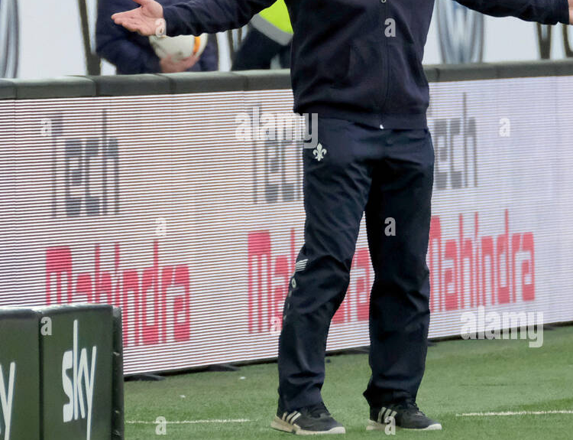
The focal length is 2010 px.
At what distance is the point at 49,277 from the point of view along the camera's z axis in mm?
9131

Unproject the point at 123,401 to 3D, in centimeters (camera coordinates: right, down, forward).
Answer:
(-56, 62, 696)

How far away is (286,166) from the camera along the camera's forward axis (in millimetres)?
10184

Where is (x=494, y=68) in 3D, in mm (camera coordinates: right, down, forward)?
(1146, -832, 11049)

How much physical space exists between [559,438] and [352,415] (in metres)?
1.38

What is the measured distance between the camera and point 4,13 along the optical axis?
38.7 feet

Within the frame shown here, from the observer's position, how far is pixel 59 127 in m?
9.24

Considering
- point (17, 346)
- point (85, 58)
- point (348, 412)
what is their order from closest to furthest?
point (17, 346), point (348, 412), point (85, 58)

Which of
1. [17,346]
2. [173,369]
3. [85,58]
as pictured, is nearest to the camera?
[17,346]

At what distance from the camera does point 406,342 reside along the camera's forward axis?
7142mm

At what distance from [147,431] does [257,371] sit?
2.25 m

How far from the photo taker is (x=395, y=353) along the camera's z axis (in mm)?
7163

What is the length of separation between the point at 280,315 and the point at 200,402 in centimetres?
153

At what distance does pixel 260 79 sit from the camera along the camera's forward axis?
395 inches

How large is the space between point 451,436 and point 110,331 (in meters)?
1.23

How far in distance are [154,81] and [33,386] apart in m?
3.42

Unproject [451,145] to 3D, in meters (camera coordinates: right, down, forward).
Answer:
(0.88, -0.40, 10.80)

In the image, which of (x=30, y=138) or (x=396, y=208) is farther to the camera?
(x=30, y=138)

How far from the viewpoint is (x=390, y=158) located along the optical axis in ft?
22.8

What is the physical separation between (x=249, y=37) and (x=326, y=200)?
3.49 meters

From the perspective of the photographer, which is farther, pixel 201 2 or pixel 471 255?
pixel 471 255

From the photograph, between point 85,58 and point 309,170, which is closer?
point 309,170

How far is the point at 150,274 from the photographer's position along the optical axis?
31.3 ft
